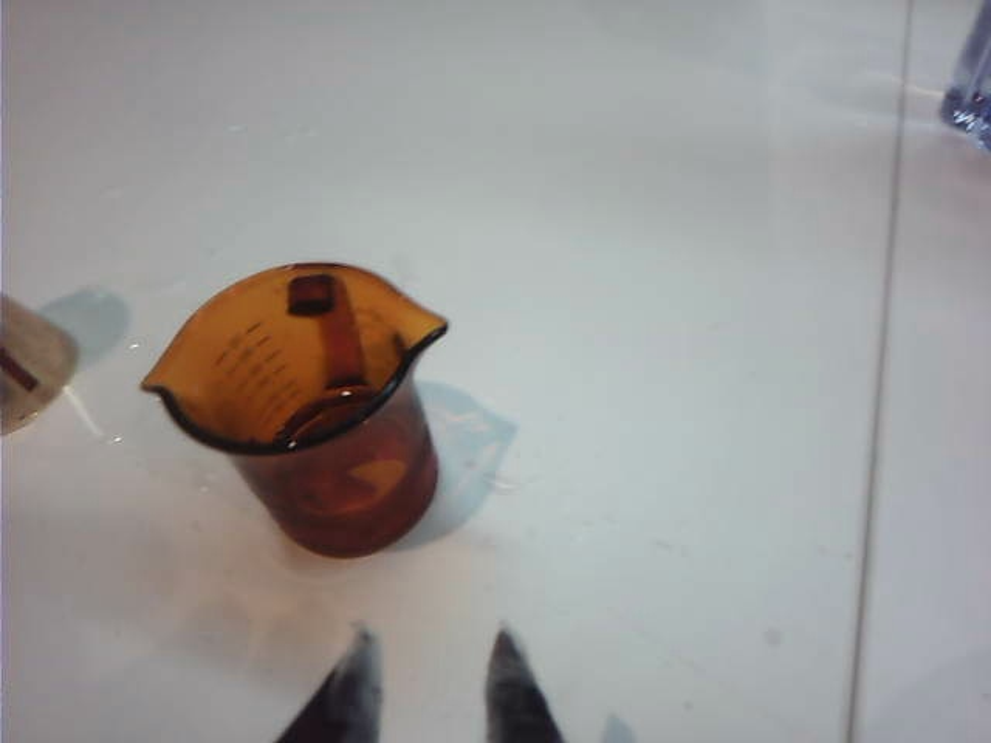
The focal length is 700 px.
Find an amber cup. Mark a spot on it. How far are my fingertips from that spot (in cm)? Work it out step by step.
Where the fingertips would meet: pixel (438, 643), depth ≈ 9.6 cm
Amber cup: pixel (287, 372), depth ≈ 19.6 cm
Ahead = object depth - fingertip depth = 19.6 - 9.6 = 10.0 cm
Right of the fingertips ≈ -5.2 cm
Down from the fingertips ≈ -3.6 cm
Distance = √(ahead² + right² + down²) = √(10.0² + (-5.2)² + (-3.6)²) = 11.8 cm
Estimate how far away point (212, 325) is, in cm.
17.3
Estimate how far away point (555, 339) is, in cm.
24.1
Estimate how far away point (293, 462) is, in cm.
15.2
